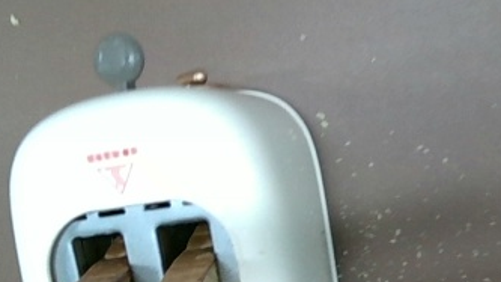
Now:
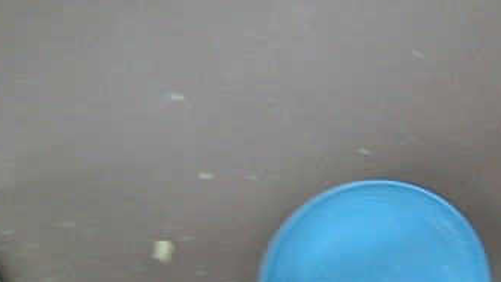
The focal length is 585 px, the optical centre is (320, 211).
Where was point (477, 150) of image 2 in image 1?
out of view
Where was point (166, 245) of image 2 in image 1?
out of view
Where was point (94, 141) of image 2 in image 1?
[486, 53]
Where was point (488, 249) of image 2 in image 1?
out of view
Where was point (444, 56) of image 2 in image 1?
out of view
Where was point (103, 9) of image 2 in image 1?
out of view
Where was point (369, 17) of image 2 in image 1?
out of view
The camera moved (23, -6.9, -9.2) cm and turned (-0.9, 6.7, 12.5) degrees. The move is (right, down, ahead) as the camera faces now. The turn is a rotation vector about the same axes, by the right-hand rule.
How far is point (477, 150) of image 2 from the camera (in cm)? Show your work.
Same point in image 1: out of view, so can't triangulate
Depth ≈ 50.7 cm
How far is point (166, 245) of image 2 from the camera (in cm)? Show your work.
Same point in image 1: out of view, so can't triangulate
Depth ≈ 50.7 cm
